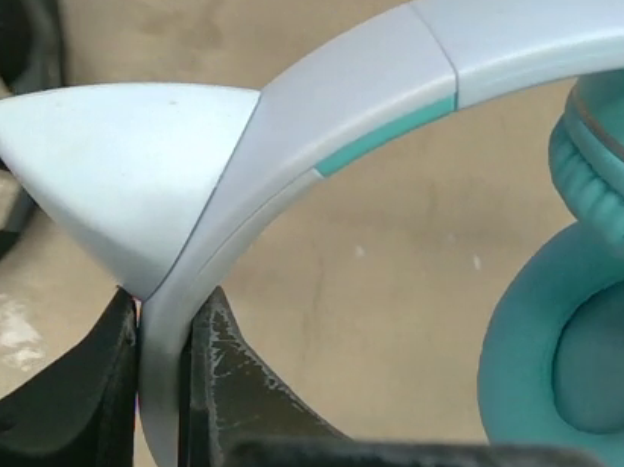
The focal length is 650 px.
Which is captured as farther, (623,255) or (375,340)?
(375,340)

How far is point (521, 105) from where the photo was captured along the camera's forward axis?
1.354 feet

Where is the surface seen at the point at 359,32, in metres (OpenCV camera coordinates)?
(0.007, -0.032, 0.104)

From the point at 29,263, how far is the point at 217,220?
26.5cm

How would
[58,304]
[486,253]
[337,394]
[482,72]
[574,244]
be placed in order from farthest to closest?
[486,253] → [337,394] → [58,304] → [574,244] → [482,72]

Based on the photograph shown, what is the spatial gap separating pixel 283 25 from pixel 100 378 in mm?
319

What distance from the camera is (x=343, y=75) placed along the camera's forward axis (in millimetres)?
100

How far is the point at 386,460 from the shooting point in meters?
0.035

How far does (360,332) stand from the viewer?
38.1cm

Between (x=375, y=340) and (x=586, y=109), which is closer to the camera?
(x=586, y=109)

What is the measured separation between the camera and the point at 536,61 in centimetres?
9.2

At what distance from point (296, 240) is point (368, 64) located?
0.903 feet

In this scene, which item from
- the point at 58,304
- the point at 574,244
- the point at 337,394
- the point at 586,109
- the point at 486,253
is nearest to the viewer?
the point at 586,109

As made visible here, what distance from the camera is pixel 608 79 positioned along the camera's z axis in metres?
0.114

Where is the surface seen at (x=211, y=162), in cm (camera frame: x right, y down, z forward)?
(-1.7, -1.2, 10.5)

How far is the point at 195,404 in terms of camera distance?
80 mm

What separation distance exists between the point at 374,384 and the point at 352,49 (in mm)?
304

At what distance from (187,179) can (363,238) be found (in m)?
0.282

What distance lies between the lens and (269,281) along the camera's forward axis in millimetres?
367

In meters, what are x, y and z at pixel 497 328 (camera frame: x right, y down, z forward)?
(0.047, 0.024, 0.179)

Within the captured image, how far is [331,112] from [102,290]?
275 mm

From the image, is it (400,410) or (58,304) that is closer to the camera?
(58,304)

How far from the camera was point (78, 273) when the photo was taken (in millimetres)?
338
